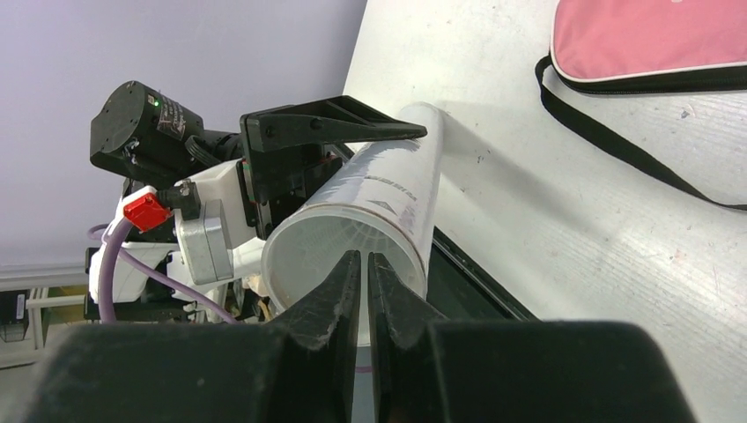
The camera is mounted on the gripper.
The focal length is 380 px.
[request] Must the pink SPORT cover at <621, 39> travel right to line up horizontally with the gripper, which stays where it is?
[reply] no
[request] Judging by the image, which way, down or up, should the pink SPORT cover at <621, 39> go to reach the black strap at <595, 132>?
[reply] down
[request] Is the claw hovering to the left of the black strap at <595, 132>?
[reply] yes
